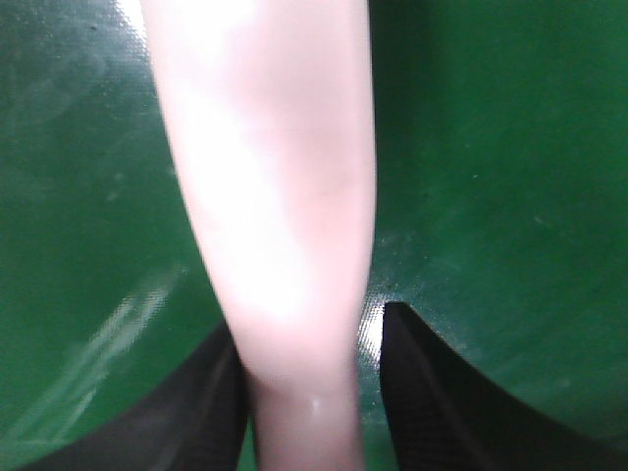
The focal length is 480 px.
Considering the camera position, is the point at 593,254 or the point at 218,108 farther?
the point at 593,254

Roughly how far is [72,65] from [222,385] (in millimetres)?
108

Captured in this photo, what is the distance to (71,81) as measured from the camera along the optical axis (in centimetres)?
14.5

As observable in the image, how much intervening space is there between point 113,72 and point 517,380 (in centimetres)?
17.3

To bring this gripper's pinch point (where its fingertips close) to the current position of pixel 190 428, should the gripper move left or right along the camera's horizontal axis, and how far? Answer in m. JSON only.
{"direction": "left", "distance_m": 0.018}

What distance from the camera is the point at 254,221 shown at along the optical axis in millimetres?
88

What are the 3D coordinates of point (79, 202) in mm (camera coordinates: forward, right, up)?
(158, -76, 6)

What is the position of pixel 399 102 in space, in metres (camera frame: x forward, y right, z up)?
(0.147, 0.025, 0.036)

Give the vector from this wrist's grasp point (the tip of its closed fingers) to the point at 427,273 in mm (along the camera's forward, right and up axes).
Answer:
(47, 38, 12)

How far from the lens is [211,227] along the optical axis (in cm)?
9.3

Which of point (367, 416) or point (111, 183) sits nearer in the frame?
point (111, 183)

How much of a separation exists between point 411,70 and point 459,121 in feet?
0.071

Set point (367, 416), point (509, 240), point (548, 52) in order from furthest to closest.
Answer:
point (367, 416), point (509, 240), point (548, 52)

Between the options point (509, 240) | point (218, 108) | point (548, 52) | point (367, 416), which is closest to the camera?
point (218, 108)

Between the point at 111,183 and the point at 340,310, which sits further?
the point at 111,183

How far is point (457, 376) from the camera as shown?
0.084m

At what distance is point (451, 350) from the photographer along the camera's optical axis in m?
0.094

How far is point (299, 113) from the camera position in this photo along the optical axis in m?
0.083

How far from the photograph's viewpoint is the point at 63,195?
0.157 meters

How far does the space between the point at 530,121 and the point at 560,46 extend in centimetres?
2.2

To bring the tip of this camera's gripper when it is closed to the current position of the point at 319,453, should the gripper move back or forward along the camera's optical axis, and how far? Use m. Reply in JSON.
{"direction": "back", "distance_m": 0.018}

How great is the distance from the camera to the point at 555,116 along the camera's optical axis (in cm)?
14.8

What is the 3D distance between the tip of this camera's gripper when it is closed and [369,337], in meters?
0.059

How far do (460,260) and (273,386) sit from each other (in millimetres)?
89

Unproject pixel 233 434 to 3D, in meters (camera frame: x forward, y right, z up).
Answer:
(0.095, -0.016, -0.042)

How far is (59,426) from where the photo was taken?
19.0cm
